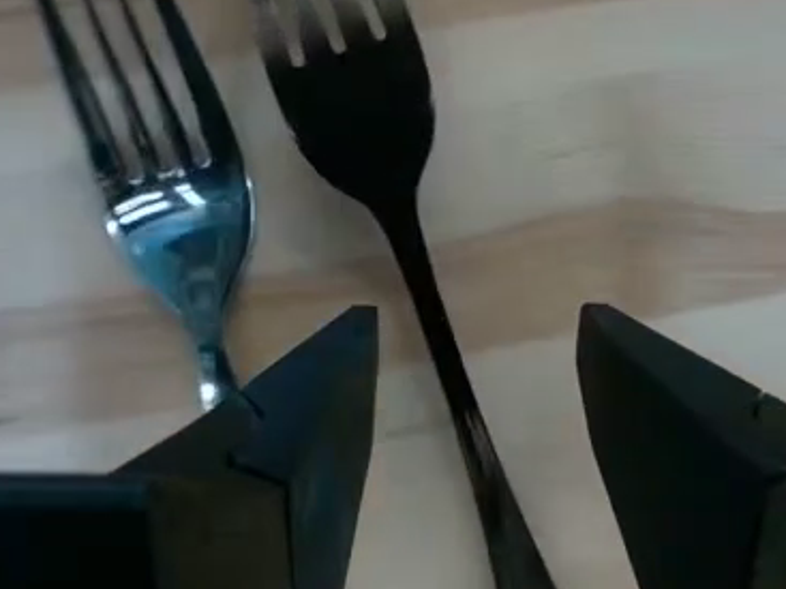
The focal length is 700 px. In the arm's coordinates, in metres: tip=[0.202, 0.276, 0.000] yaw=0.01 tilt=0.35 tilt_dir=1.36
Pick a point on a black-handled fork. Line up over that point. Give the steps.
Black-handled fork: pixel (358, 106)
Where the gripper would land: (478, 328)
Offset right in the image ≈ -0.021 m
Offset up in the image ≈ 0.037 m
Image right, in the arm's axes = (cos(yaw), sin(yaw)) = (cos(0.01), sin(0.01)) = (1.000, 0.010)
Image up, in the arm's axes = (-sin(yaw), cos(yaw)) = (-0.010, 1.000)
Move = offset right × image right + offset up × image up = -0.021 × (1.000, 0.010) + 0.037 × (-0.010, 1.000) = (-0.021, 0.037) m
Goal = tip + move = (0.202, 0.276) + (-0.021, 0.037) = (0.181, 0.313) m
Length of the move = √((-0.021)² + 0.037²) = 0.043 m
Already lined up (within 0.02 m)? 0.043 ≥ 0.02, so no
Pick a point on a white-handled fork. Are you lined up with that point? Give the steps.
White-handled fork: pixel (163, 191)
Where the gripper would land: (478, 328)
Offset right in the image ≈ -0.052 m
Offset up in the image ≈ 0.024 m
Image right, in the arm's axes = (cos(yaw), sin(yaw)) = (cos(0.01), sin(0.01)) = (1.000, 0.010)
Image up, in the arm's axes = (-sin(yaw), cos(yaw)) = (-0.010, 1.000)
Move = offset right × image right + offset up × image up = -0.052 × (1.000, 0.010) + 0.024 × (-0.010, 1.000) = (-0.052, 0.023) m
Goal = tip + move = (0.202, 0.276) + (-0.052, 0.023) = (0.150, 0.299) m
Length of the move = √((-0.052)² + 0.023²) = 0.057 m
Lined up (within 0.02 m)? 0.057 ≥ 0.02, so no
